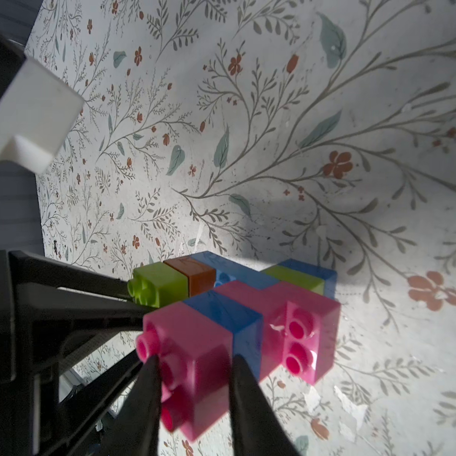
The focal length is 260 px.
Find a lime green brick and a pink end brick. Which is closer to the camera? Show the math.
Lime green brick: pixel (158, 285), depth ≈ 13.3 cm
Pink end brick: pixel (191, 342), depth ≈ 8.7 cm
Compare the depths: 8.7 < 13.3
Closer to the camera: pink end brick
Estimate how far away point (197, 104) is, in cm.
22.6
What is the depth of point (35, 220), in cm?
66.1
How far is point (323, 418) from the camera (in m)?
0.17
